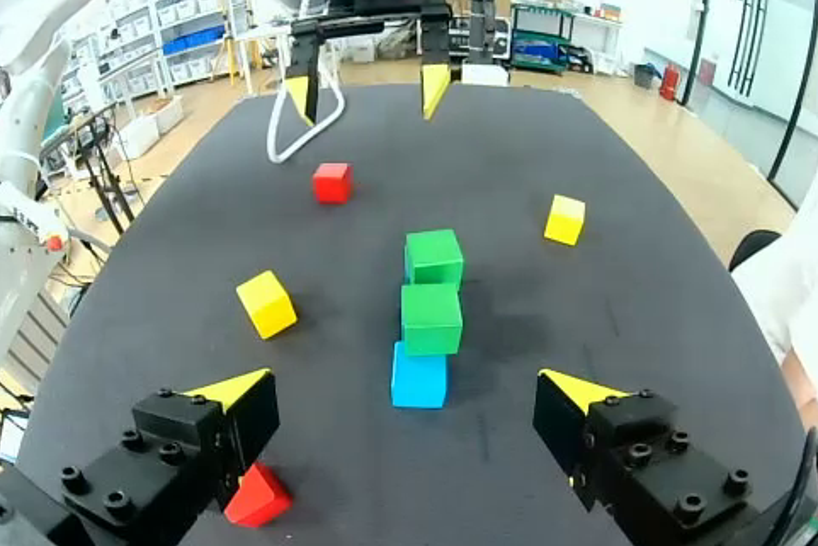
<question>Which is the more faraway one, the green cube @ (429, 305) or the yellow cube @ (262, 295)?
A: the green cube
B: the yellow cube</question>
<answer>B</answer>
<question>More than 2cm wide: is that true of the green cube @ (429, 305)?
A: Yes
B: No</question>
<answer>A</answer>
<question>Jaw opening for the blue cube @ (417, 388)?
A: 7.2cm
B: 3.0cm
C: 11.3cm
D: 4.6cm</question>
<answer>B</answer>
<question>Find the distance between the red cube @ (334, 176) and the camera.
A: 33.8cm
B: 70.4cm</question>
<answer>A</answer>
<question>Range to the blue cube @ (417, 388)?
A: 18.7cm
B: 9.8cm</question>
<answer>A</answer>
